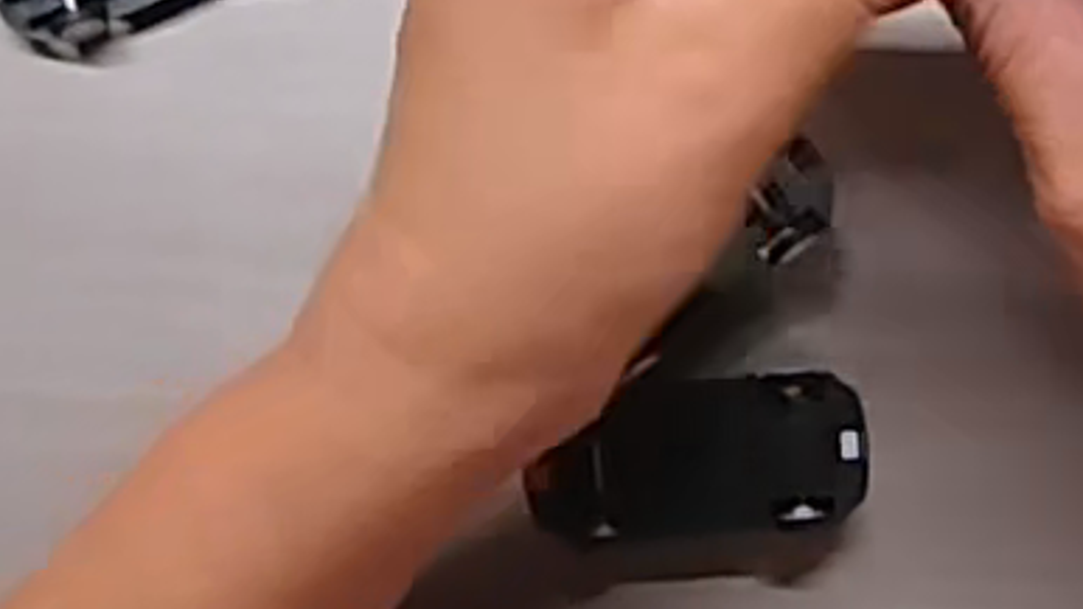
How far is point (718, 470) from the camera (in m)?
0.32
